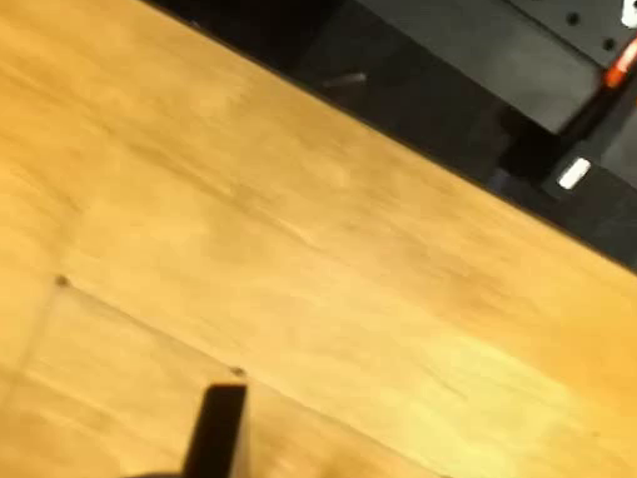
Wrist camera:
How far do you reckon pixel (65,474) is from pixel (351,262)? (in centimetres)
19.7
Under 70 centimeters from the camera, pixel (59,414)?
yes
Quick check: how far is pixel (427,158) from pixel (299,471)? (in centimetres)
18.1
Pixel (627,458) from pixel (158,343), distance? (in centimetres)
25.4
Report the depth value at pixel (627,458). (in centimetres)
47.7
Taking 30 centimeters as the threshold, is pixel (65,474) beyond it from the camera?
yes
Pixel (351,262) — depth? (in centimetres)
45.9
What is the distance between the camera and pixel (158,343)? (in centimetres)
47.5
